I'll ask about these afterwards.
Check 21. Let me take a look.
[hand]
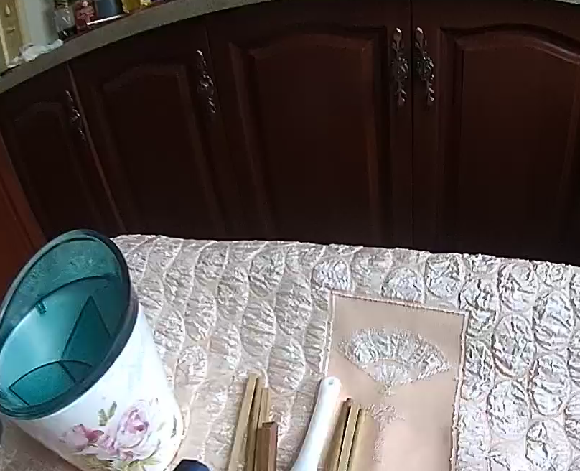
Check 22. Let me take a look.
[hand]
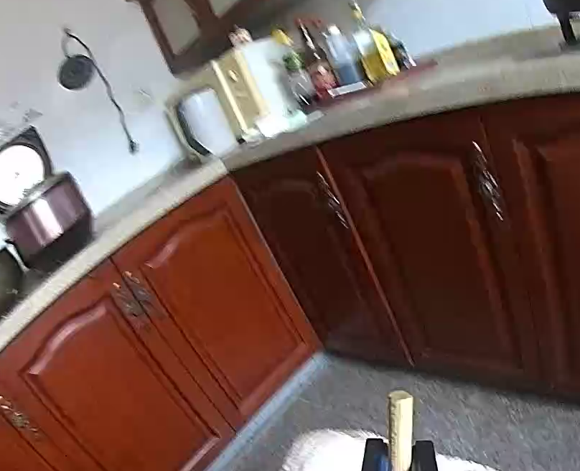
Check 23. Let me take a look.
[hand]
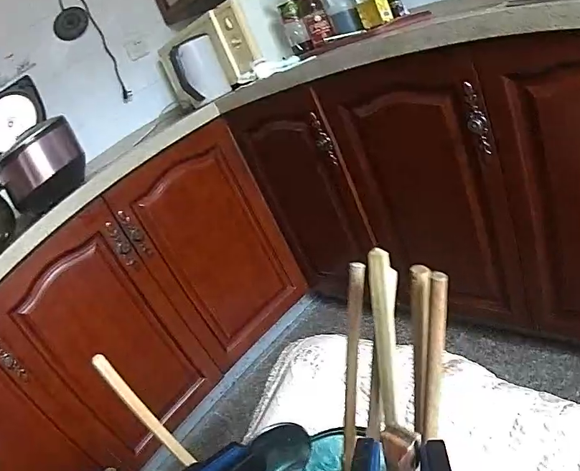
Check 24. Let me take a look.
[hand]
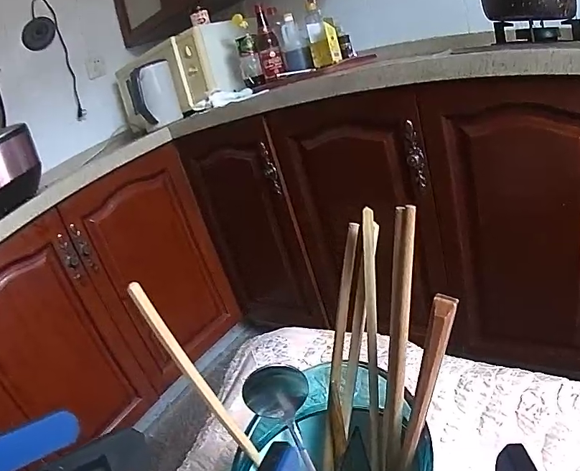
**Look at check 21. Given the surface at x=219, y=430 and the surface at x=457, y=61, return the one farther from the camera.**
The surface at x=457, y=61 is further away.

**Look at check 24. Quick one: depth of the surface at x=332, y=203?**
Roughly 109.1 cm from the viewpoint.

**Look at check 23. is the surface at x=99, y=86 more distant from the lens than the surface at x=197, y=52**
Yes.

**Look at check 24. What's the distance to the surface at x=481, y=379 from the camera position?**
Roughly 31.7 cm from the viewpoint.

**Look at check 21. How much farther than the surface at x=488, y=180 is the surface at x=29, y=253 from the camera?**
48.3 cm more distance.

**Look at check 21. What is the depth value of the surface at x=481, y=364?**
About 27.6 cm from the camera.

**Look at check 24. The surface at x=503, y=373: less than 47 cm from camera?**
Yes.

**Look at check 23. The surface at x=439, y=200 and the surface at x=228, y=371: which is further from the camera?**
the surface at x=228, y=371

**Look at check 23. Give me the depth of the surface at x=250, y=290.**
About 141.4 cm from the camera.

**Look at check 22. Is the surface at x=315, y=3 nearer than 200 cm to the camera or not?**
Yes.

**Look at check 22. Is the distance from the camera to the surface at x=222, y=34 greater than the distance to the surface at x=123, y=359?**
Yes.

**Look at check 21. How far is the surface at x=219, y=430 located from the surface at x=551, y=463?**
I get 23.3 cm.

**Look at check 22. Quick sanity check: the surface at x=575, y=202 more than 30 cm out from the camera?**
Yes.

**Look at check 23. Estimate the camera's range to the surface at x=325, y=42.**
It's roughly 123.0 cm from the lens.

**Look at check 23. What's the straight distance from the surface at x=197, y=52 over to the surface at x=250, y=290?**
Looks like 79.6 cm.

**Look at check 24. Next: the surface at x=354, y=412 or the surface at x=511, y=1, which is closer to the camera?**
That's the surface at x=354, y=412.

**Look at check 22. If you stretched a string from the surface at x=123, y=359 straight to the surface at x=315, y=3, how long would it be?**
About 132.0 cm, straight-line.

